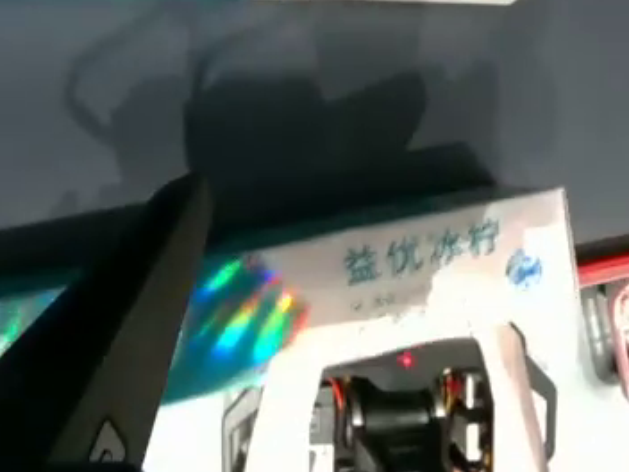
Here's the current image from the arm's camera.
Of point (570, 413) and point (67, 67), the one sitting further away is point (570, 413).
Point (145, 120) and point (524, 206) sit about 125 mm from each other.
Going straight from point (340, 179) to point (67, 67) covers 94 mm.
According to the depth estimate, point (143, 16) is 194 mm from the camera.
